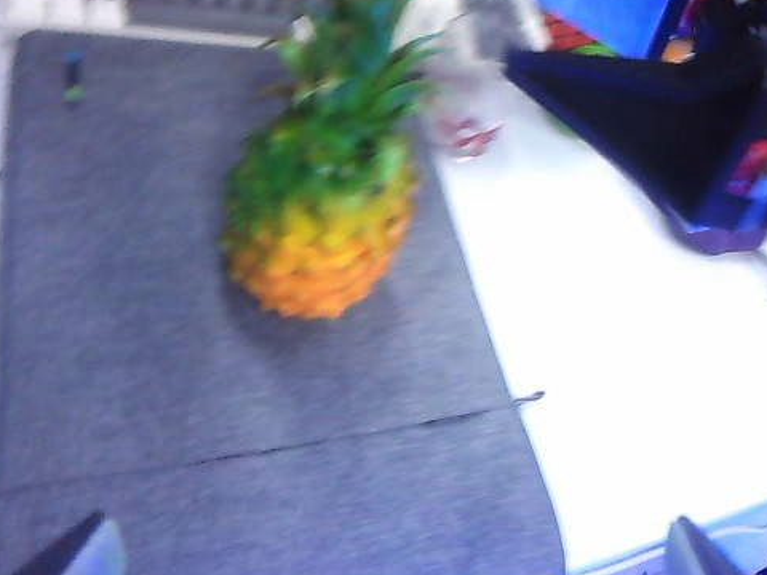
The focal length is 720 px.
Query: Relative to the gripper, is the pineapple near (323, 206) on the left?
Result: Yes.
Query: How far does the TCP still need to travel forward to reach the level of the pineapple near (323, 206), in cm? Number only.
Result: 25.5
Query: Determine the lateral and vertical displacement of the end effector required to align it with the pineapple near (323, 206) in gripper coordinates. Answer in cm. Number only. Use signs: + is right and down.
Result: [-6.0, 8.3]
